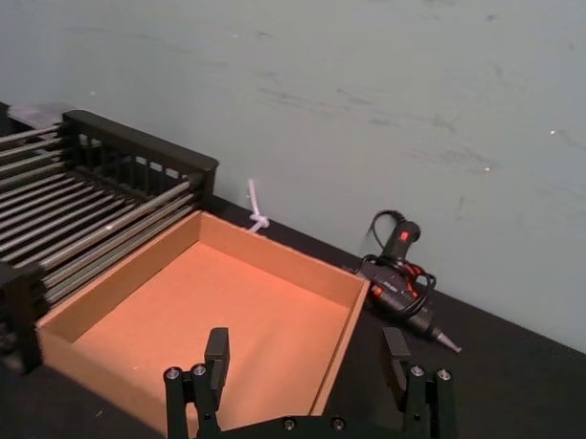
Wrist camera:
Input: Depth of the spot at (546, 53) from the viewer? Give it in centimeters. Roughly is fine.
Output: Its depth is about 33 cm.
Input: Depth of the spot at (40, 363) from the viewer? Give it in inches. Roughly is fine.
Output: About 11 in.
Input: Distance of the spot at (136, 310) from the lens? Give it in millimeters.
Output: Close to 332 mm.
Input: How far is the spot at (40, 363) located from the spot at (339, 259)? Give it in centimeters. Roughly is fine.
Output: Best guess: 32 cm.
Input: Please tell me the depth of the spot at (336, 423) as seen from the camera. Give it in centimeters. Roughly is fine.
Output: Approximately 12 cm.
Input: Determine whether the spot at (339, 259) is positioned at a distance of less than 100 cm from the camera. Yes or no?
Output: yes
